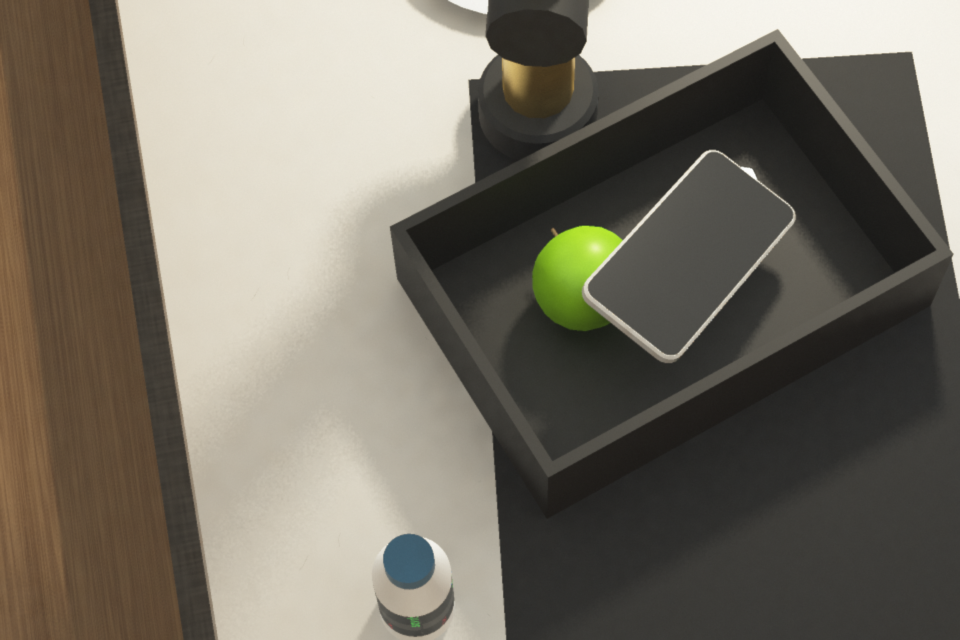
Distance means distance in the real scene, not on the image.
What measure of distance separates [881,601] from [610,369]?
0.229m

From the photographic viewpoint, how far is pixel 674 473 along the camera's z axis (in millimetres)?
1197

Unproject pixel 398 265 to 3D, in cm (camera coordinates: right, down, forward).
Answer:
(-5.4, -3.6, 123.3)

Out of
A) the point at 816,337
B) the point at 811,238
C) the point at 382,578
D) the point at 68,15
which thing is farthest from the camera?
the point at 68,15

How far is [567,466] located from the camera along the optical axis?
3.676 feet

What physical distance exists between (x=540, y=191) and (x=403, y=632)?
1.029 ft

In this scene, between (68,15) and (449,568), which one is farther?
(68,15)

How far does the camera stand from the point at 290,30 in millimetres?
1353

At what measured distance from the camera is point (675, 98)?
1241mm

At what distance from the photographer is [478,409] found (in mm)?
1219

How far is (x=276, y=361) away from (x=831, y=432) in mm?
369

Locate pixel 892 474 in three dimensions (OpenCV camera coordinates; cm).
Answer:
(26.6, 10.0, 119.3)

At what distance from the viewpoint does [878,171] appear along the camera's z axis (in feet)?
3.950

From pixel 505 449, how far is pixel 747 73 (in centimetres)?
31.0

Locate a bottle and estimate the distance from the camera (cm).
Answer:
(414,588), 108.0 cm

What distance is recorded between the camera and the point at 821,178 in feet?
4.216

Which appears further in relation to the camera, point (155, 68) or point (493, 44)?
point (155, 68)

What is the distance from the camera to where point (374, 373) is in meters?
1.233
